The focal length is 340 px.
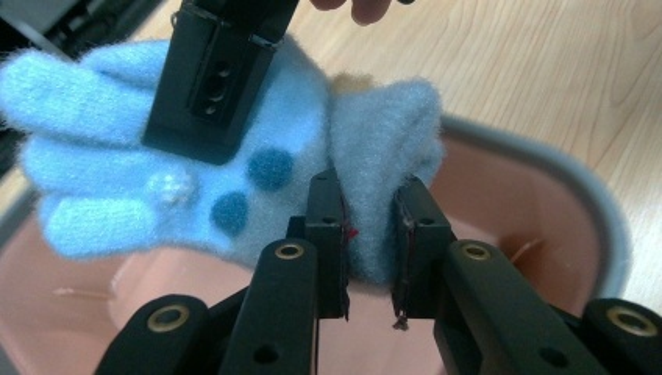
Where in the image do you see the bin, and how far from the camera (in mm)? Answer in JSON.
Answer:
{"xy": [539, 211], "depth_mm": 148}

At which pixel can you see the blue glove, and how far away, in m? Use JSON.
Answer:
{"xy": [117, 194], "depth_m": 0.100}

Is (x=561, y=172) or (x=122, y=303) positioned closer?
(x=561, y=172)

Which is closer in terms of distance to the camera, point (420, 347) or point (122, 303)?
point (420, 347)

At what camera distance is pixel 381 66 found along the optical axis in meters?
0.278

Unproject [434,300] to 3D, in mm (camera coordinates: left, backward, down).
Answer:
(-25, -80, 27)

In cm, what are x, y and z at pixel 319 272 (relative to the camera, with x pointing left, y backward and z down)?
(0.3, -7.7, 1.9)

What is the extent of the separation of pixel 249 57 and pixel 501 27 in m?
0.252

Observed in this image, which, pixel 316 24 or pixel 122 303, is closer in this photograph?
pixel 122 303

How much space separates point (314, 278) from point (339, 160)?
0.044 metres

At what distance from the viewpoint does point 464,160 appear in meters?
0.154

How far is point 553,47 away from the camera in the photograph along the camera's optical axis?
24.2cm

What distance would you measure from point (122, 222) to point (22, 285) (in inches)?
6.43

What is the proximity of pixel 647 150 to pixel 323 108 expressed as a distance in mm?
207

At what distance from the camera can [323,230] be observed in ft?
0.244

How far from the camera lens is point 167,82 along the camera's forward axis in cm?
8.4

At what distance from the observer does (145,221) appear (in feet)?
0.325

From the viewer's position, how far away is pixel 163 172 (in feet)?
0.329

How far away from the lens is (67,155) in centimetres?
9.5
